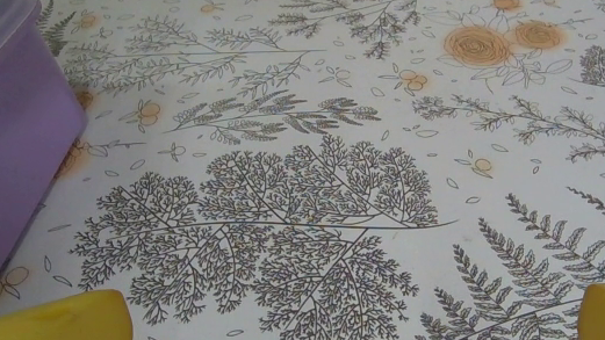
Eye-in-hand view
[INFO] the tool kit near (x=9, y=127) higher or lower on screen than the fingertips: Higher.
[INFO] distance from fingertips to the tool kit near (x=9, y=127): 164 mm.
